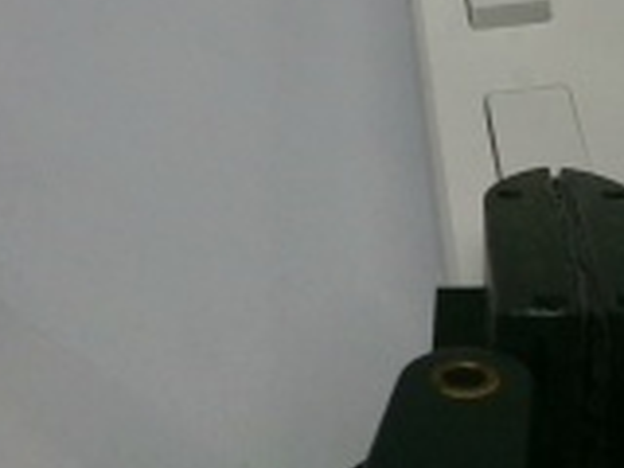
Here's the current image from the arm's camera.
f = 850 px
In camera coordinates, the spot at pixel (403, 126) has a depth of 0.16 metres.
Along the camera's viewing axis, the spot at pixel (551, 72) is 0.13 metres out.
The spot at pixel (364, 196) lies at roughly 0.16 metres from the camera.
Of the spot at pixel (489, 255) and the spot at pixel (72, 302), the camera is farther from the spot at pixel (72, 302).
